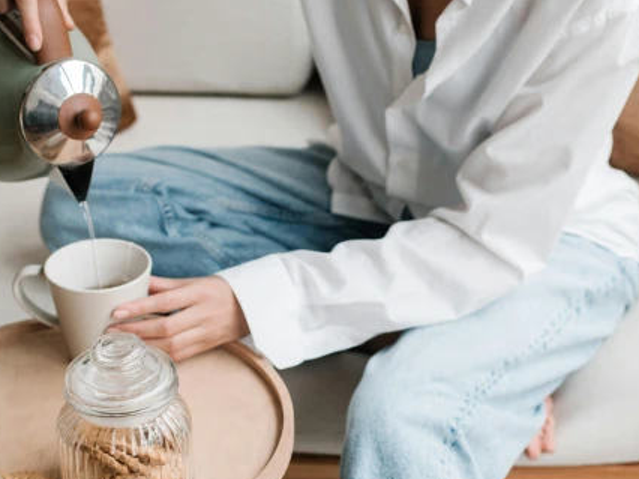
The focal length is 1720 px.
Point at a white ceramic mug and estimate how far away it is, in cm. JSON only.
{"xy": [84, 289], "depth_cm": 145.6}
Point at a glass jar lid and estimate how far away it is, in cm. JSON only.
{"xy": [120, 377], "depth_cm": 129.7}
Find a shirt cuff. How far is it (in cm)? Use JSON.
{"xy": [269, 308], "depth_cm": 153.7}
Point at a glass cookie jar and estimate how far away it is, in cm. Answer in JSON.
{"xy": [123, 433], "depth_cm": 131.5}
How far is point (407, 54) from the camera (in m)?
1.625
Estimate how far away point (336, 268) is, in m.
1.561
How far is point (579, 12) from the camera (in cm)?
148.8
